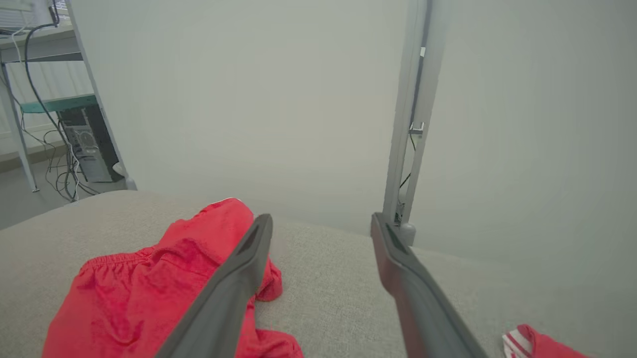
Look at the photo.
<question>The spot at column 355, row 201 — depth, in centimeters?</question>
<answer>65.8 centimeters</answer>
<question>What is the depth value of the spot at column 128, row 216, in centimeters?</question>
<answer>43.9 centimeters</answer>
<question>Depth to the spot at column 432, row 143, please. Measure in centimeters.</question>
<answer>53.8 centimeters</answer>
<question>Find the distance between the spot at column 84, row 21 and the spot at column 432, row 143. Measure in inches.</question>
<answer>41.3 inches</answer>
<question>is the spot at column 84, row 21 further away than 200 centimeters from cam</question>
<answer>Nope</answer>
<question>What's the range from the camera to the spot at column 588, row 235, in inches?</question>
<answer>19.2 inches</answer>
